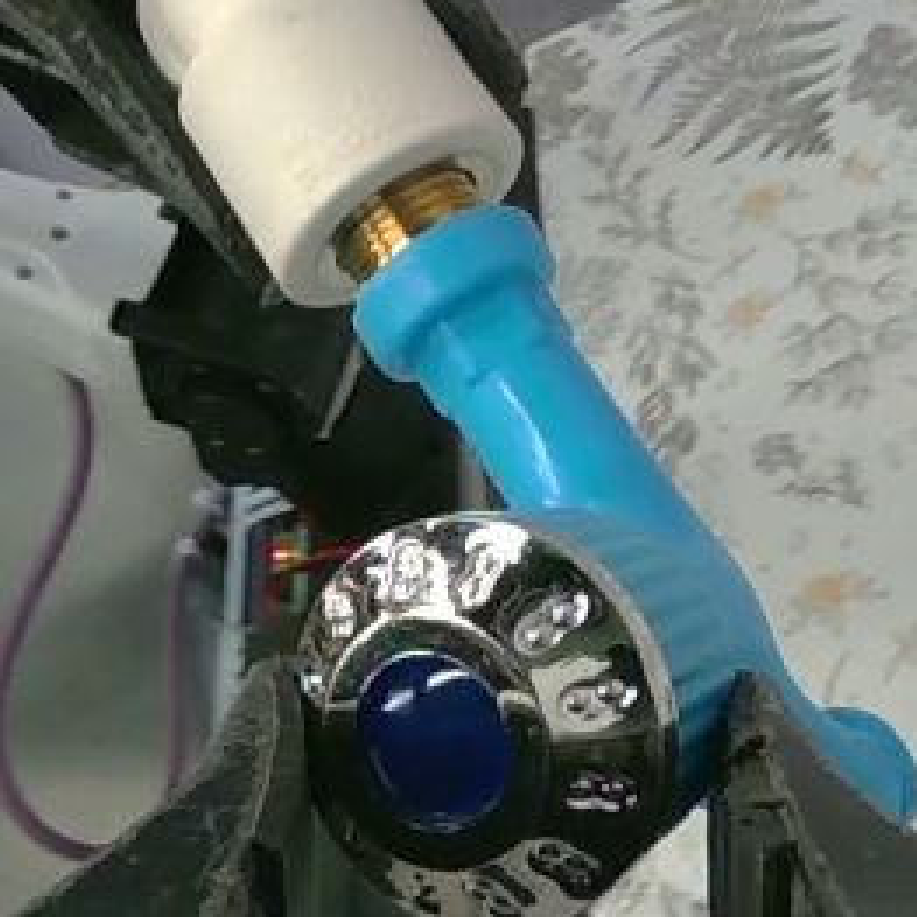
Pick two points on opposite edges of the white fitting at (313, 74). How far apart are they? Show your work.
True size ≈ 3.5 cm
Endpoints: (202, 152), (421, 0)
Apparent size = √((421 - 202)² + (152 - 0)²) = 267 px
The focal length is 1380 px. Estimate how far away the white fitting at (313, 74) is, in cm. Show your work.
Distance = focal length · true size / apparent size = 1380 · 3.5 / 267 = 18.1 cm
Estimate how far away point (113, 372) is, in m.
0.481
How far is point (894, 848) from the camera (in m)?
0.095
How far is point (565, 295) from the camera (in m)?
0.605
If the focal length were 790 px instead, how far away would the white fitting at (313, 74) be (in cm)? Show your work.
Distance = focal length · true size / apparent size = 790 · 3.5 / 267 = 10.4 cm
